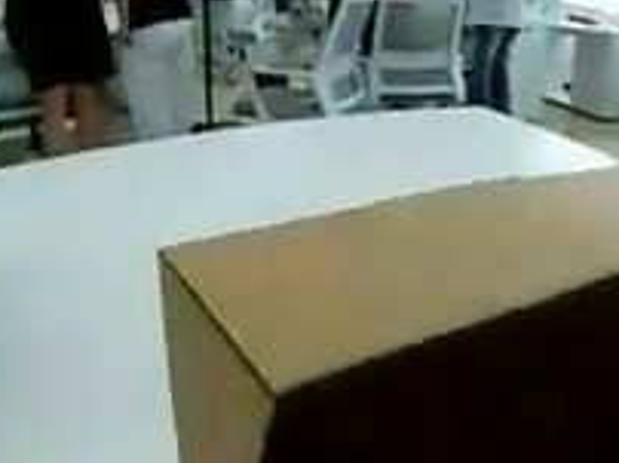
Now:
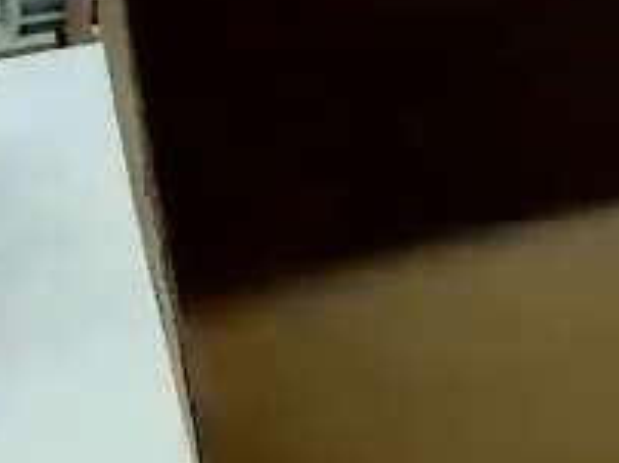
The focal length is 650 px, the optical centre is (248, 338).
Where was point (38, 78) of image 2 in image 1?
[26, 194]
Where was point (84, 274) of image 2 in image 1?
[74, 392]
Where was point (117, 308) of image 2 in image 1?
[106, 423]
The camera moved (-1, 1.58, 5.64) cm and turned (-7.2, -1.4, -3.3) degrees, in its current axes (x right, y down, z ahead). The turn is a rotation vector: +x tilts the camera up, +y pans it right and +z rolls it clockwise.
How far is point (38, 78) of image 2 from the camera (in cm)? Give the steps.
Match in image 1: (26, 194)
Lens distortion: too large to triangulate
Depth: about 76.0 cm
